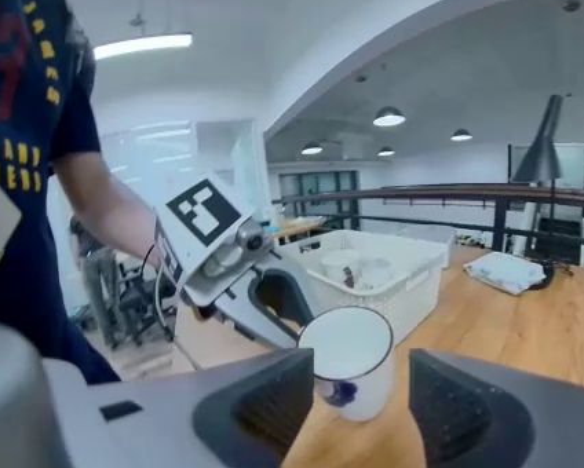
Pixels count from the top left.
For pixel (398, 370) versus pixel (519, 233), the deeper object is pixel (519, 233).
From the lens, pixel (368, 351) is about 126 mm away.
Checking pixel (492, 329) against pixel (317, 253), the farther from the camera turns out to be pixel (317, 253).
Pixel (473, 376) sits 46 mm from the camera.
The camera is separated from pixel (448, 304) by 344 mm.
